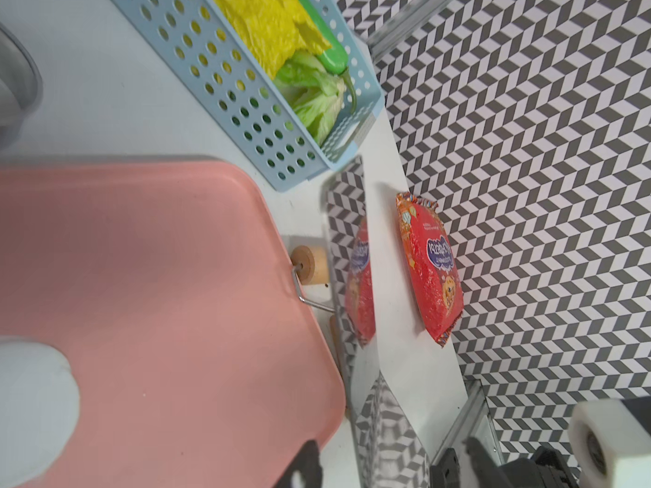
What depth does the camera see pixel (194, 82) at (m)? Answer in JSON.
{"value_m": 0.317}
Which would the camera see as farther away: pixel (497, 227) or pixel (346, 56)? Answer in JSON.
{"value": "pixel (497, 227)"}
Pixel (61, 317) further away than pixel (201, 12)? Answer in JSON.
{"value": false}
